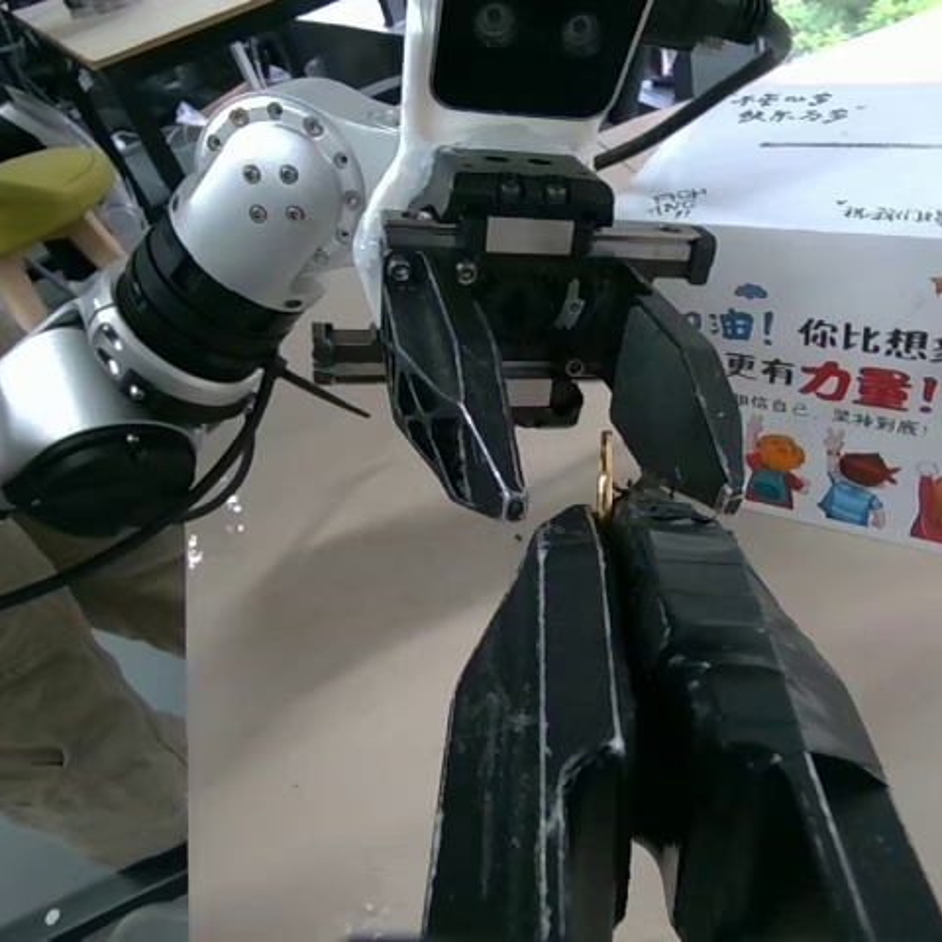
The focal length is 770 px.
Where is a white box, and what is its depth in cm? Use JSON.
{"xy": [929, 244], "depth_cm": 23.3}
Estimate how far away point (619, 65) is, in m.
0.17
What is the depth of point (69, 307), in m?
0.29
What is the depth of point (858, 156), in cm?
27.5
